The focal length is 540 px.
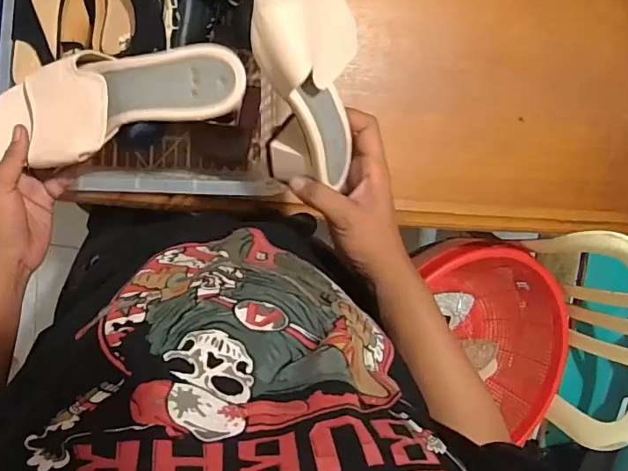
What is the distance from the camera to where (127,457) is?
0.741ft

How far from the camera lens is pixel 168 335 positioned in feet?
1.014

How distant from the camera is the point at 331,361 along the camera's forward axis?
0.312 meters

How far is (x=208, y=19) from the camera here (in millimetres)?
544

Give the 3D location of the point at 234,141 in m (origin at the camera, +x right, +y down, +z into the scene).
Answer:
(-0.099, -0.116, 0.663)

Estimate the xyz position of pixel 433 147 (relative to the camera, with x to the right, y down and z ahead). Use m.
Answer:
(0.172, -0.117, 0.751)

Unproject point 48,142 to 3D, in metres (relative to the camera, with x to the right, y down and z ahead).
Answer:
(-0.220, -0.076, 0.409)

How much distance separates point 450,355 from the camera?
466 millimetres

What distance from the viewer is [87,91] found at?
0.404m

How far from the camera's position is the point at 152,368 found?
284 millimetres

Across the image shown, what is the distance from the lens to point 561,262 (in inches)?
55.58

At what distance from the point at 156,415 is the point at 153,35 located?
1.283 ft

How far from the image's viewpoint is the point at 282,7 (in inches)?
14.38
